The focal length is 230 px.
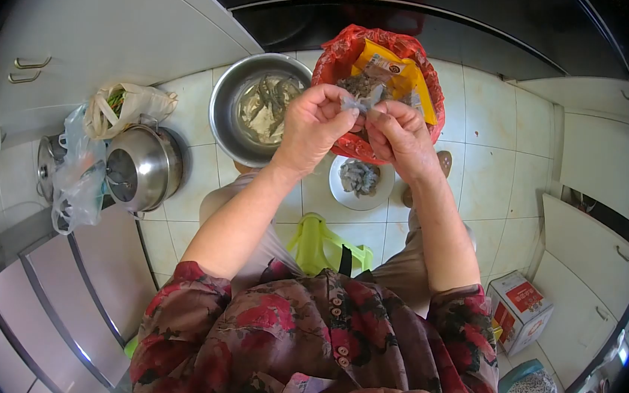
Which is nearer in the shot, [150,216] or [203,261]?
[203,261]

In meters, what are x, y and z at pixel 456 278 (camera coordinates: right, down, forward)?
(0.209, 0.116, 0.275)

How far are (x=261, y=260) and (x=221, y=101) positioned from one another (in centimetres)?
51.0

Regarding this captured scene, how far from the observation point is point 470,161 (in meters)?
0.70

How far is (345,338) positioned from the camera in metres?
0.23

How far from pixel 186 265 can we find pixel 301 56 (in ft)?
2.22

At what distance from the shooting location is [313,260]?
589 millimetres

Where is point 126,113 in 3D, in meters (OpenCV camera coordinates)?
(-0.544, -0.253, 0.475)

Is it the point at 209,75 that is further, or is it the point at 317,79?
the point at 209,75

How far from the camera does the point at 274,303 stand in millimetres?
268

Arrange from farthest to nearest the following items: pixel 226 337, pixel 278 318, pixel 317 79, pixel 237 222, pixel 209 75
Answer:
pixel 209 75 > pixel 317 79 > pixel 237 222 > pixel 278 318 > pixel 226 337

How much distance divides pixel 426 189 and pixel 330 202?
0.51 metres

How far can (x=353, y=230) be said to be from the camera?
2.658 ft

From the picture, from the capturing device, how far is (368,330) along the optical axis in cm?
24.7

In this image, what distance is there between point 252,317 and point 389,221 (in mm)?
652

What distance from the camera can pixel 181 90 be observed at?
0.68 m

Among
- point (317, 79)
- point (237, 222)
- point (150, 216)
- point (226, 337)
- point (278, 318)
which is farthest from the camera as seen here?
point (150, 216)

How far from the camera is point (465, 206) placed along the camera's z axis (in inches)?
29.40

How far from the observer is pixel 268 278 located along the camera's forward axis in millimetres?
399

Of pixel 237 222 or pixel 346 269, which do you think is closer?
pixel 237 222

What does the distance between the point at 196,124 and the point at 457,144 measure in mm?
922

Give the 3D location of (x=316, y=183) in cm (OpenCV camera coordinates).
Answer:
(0.5, -4.1, 73.5)

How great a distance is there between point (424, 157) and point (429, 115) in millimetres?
216
